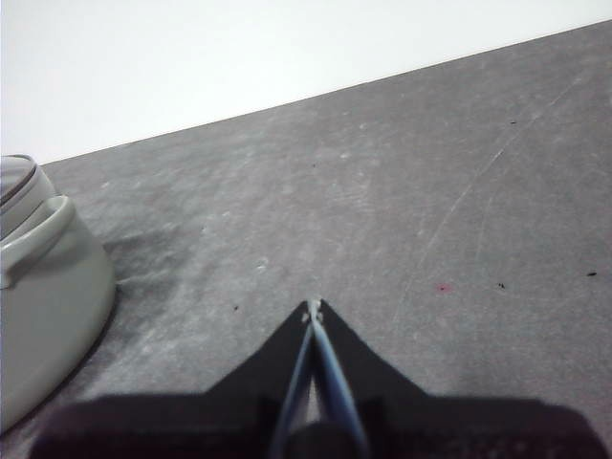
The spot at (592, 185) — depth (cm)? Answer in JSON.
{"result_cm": 33}
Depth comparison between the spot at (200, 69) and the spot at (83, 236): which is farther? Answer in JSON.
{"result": "spot at (200, 69)"}
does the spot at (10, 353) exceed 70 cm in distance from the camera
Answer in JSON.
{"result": false}
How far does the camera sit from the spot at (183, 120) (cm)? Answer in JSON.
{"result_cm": 83}
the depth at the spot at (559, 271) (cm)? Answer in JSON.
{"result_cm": 27}
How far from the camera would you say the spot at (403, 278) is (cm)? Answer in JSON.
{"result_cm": 31}
